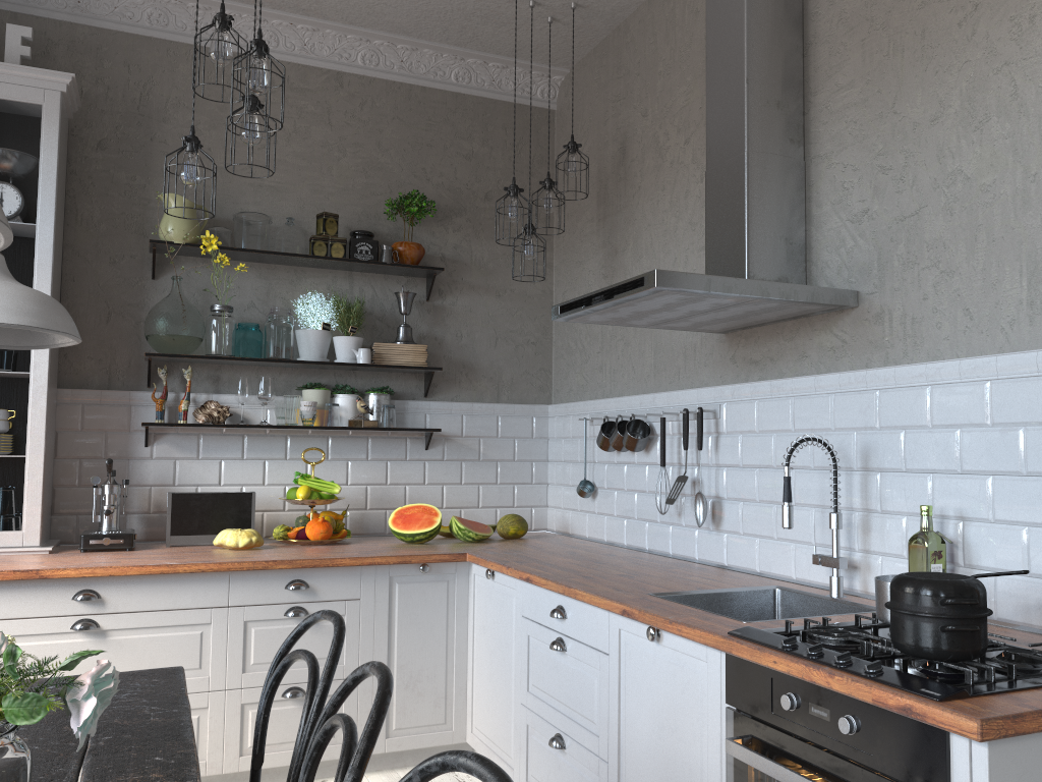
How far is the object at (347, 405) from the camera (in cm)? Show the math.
Edges: (345, 384), (345, 426)
Physical span ~ 20.4 cm
Span in pixels = 426 - 384 = 42 px
Focal length ~ 900 px
Distance from the camera = focal length * physical span / span in pixels = 900 * 20.4 / 42 = 437.1 cm
